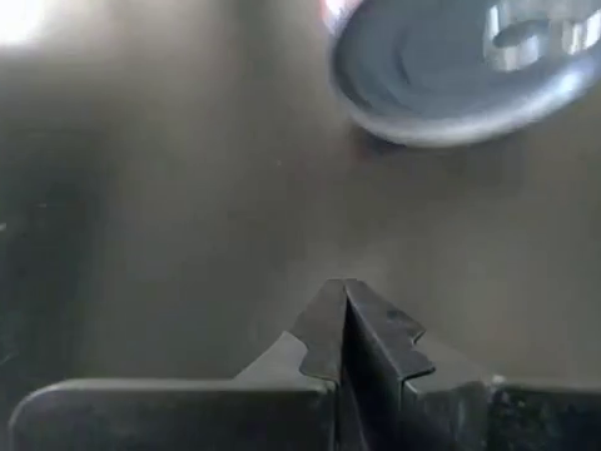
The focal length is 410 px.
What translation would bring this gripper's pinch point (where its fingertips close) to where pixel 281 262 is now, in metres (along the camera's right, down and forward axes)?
(-0.019, -0.007, 0.034)

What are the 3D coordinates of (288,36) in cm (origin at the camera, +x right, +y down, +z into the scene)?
(-0.5, -8.2, 17.7)

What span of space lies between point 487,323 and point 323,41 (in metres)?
0.130

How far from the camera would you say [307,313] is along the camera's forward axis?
0.082 meters

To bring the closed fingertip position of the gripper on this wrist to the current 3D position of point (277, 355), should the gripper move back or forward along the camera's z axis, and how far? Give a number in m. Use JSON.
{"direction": "back", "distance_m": 0.044}

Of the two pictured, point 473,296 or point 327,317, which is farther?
point 473,296

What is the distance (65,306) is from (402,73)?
0.481ft

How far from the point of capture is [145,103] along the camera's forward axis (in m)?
0.177

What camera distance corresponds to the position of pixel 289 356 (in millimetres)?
64

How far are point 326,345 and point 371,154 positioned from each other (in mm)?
99

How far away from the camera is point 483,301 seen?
12.7cm

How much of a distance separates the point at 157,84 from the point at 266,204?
0.079m

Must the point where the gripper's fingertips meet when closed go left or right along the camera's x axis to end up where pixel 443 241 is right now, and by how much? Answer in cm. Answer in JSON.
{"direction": "right", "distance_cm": 3.6}

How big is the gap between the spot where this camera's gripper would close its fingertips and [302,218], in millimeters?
46

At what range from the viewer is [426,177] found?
0.146 m

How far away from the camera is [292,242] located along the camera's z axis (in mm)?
145

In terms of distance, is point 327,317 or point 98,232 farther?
point 98,232

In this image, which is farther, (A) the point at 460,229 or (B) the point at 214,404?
(A) the point at 460,229

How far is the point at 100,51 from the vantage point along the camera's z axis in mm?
190

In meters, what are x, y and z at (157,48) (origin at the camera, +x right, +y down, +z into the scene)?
(-0.065, -0.081, 0.186)

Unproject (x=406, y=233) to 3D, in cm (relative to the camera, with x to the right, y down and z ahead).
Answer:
(3.7, 0.3, 14.0)

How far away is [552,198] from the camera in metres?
0.136

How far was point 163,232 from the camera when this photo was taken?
15.4 centimetres

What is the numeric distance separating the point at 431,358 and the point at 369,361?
0.015 metres

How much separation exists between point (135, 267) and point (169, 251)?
0.014 m

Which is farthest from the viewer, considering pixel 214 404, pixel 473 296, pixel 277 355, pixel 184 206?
pixel 184 206

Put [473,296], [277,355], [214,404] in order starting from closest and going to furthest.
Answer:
[214,404] → [277,355] → [473,296]
